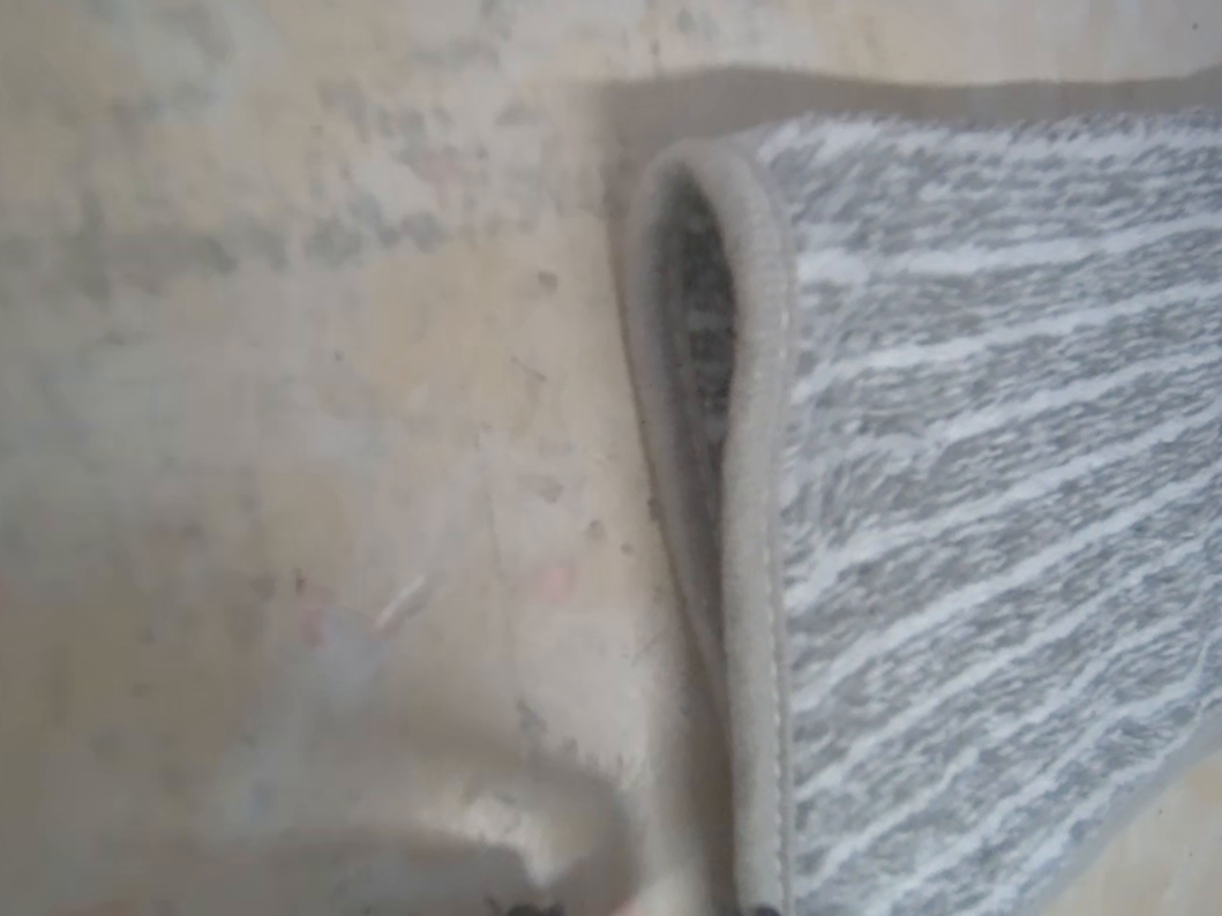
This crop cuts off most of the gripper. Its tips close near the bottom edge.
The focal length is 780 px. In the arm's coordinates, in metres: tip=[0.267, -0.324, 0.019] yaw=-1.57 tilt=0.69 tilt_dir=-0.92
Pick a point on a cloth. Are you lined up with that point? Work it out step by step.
Cloth: at (1166, 474)
Going straight down, the gripper lands at: (592, 892)
Error right in the picture ≈ 0.120 m
Error up in the picture ≈ 0.045 m
Picture right, in the arm's axes = (cos(yaw), sin(yaw)) = (cos(-1.57), sin(-1.57)) = (0.001, -1.000)
Picture up, in the arm's axes = (-sin(yaw), cos(yaw)) = (1.000, 0.001)
Move = error right × picture right + error up × picture up = 0.120 × (0.001, -1.000) + 0.045 × (1.000, 0.001) = (0.045, -0.120) m
Goal = tip + move = (0.267, -0.324) + (0.045, -0.120) = (0.312, -0.444) m
Distance to move = √(0.045² + (-0.120)²) = 0.128 m
Lined up (within 0.02 m)? 0.128 ≥ 0.02, so no
